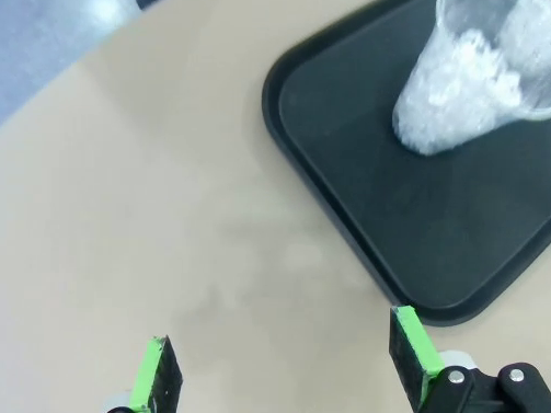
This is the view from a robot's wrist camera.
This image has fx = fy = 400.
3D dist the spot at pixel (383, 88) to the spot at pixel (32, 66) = 150.1 cm
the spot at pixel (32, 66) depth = 129.3 cm
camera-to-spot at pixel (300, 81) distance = 32.6 cm
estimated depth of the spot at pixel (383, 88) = 32.4 cm
